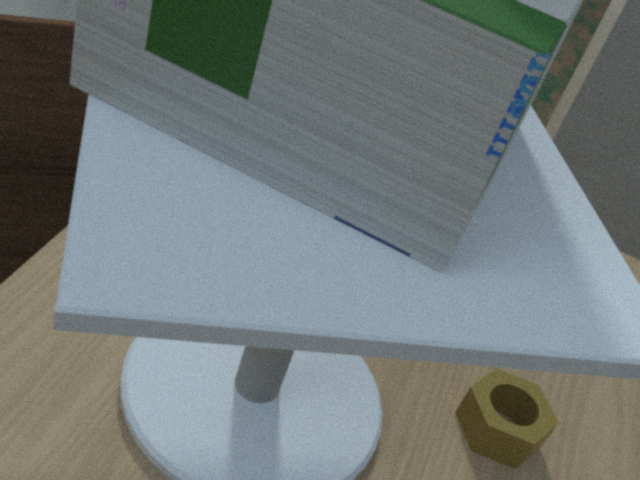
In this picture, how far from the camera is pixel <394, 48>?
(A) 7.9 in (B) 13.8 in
A
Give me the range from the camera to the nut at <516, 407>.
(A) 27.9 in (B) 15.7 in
B
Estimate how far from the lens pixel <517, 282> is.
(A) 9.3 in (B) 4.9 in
A
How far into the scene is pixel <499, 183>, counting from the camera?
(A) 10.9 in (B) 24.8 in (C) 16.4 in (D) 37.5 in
A
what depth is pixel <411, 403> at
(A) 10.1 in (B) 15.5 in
B
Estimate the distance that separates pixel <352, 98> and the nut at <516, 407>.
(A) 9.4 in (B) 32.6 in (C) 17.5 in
A
